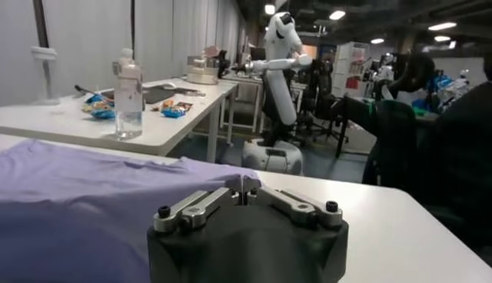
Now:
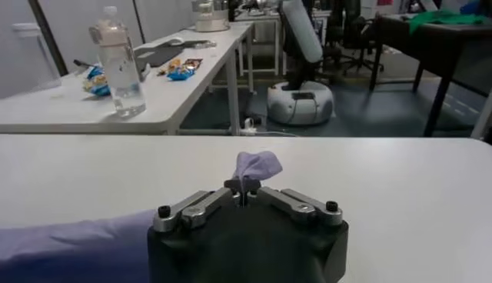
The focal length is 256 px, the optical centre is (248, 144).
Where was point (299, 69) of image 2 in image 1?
[274, 129]
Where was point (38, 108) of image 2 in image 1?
[39, 119]
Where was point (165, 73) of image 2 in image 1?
[159, 110]
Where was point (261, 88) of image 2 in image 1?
[238, 141]
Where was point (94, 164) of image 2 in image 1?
[96, 168]
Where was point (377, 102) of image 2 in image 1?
[342, 169]
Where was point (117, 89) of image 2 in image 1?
[123, 113]
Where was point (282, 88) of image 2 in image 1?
[257, 143]
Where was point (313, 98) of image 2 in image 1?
[284, 156]
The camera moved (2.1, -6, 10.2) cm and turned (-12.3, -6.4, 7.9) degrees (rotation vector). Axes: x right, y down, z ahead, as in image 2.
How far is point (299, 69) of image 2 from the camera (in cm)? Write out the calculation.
Same point in image 1: (274, 129)
Lens distortion: small
Without the rotation = (274, 129) rotated by (12.3, 6.4, -7.9) degrees = (299, 66)
Parallax in y = 66 - 69 = -3 px, too small to triangulate
Estimated depth ≈ 224.3 cm
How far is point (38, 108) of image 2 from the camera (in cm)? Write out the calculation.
Same point in image 1: (39, 119)
Lens distortion: small
Without the rotation = (39, 119) rotated by (12.3, 6.4, -7.9) degrees = (72, 92)
Parallax in x = 72 - 38 = 34 px
Pixels from centre = 72 - 248 = -176 px
Depth = (focal length × move right - pixels from centre × move ahead) / parallax = (256 × 2.1 - (-176) × 10.2) / 34 = (537.6 - (-1795.2)) / 34 = 2332.8 / 34 = 68.6 cm
